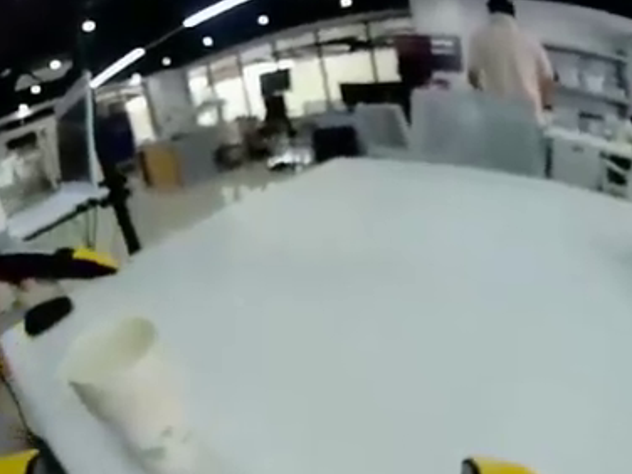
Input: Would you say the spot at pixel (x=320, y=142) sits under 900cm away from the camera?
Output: Yes
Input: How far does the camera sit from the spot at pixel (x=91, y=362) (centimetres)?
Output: I'd say 20.2cm.
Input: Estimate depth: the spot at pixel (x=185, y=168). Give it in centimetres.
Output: I'd say 508.4cm.
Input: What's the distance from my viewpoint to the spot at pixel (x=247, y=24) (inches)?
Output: About 204.4in from the camera.
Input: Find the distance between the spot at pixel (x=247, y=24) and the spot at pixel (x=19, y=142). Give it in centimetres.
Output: Close to 413.8cm.
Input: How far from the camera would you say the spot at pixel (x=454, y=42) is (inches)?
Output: The camera is 103.7in from the spot at pixel (x=454, y=42).
